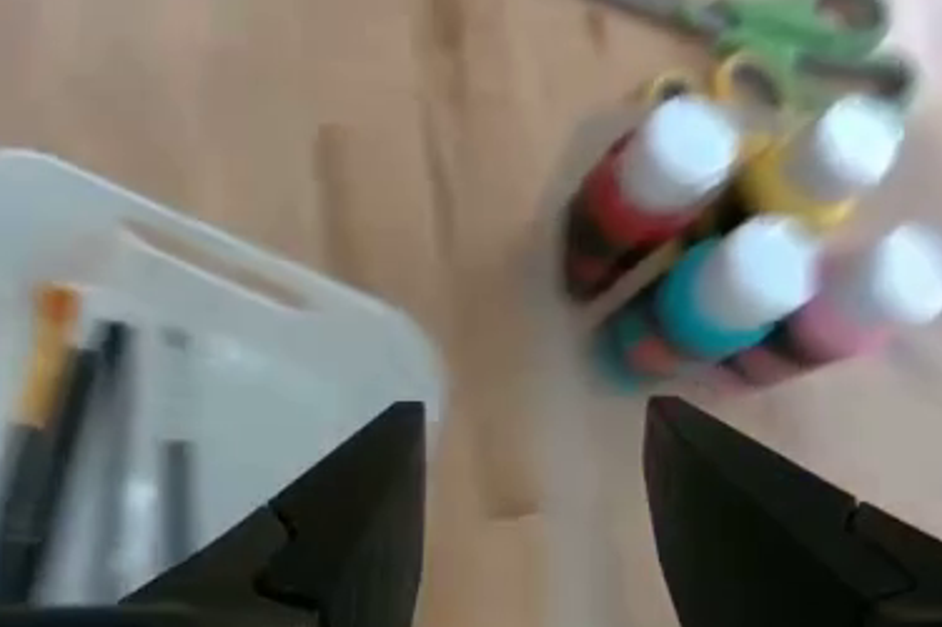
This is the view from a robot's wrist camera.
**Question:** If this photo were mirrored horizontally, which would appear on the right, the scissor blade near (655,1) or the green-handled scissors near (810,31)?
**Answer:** the scissor blade

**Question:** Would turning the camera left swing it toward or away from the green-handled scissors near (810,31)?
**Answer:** away from

